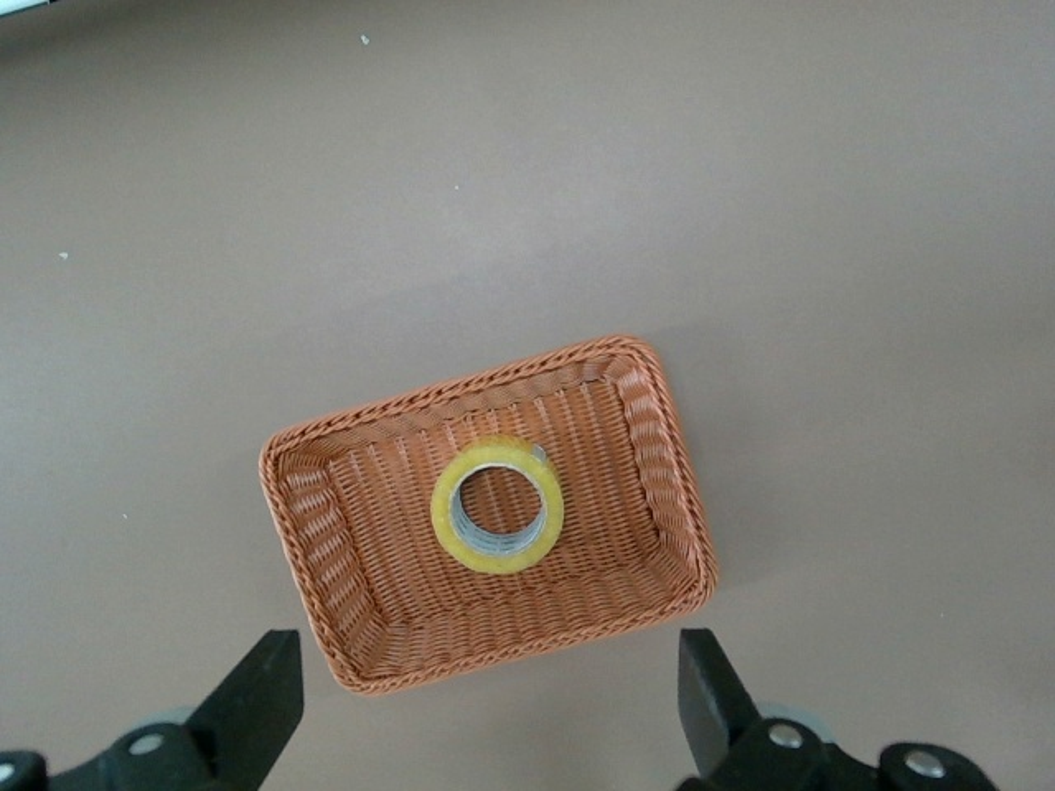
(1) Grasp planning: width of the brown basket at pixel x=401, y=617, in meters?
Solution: 0.241 m.
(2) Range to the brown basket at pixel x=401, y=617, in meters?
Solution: 0.600 m.
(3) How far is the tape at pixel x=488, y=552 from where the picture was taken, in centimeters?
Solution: 54.1 cm.
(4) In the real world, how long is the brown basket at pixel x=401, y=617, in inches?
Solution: 13.5 in.
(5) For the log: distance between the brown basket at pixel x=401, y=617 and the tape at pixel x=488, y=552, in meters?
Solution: 0.128 m.
